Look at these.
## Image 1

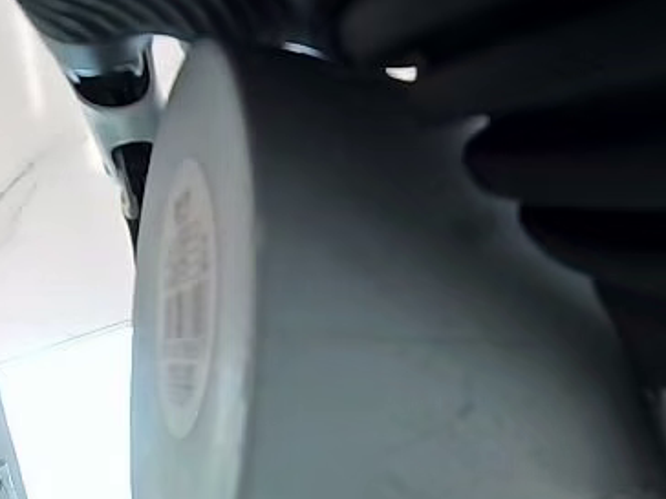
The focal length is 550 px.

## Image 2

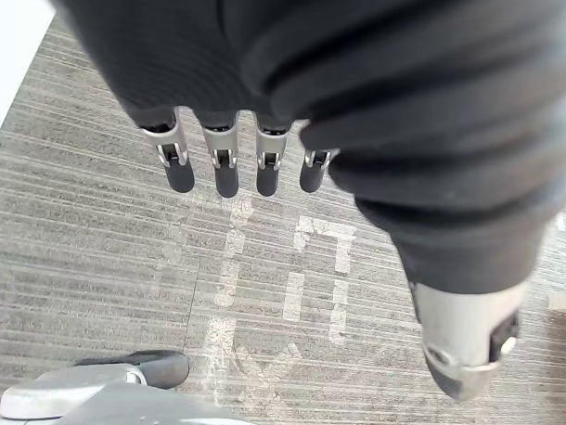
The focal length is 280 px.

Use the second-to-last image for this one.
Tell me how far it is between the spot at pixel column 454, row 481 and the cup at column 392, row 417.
In the real scene, the spot at pixel column 454, row 481 and the cup at column 392, row 417 are separated by 0.5 inches, point to point.
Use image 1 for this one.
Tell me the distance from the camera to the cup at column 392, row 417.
The distance from the camera to the cup at column 392, row 417 comes out to 2.6 inches.
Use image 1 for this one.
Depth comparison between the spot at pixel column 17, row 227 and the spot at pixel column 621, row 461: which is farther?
Comparing the spot at pixel column 621, row 461 and the spot at pixel column 17, row 227, the more distant object is the spot at pixel column 17, row 227.
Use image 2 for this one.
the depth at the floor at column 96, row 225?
The floor at column 96, row 225 has a depth from the camera of 24.4 inches.
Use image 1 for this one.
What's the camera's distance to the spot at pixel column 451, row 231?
The estimated depth of the spot at pixel column 451, row 231 from the camera is 2.8 inches.
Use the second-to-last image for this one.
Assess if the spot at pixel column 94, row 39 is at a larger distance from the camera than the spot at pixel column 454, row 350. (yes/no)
Yes
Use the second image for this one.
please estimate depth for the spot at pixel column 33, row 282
The estimated depth of the spot at pixel column 33, row 282 from the camera is 22.1 inches.
